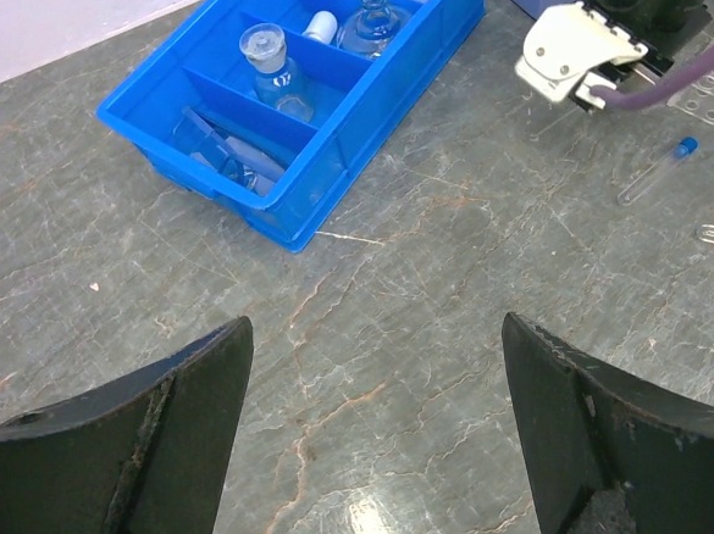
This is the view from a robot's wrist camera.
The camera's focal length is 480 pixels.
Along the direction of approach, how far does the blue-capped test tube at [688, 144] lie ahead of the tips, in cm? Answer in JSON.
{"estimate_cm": 25.2}
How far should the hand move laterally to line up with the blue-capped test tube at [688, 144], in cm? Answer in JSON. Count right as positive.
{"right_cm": 25.9}
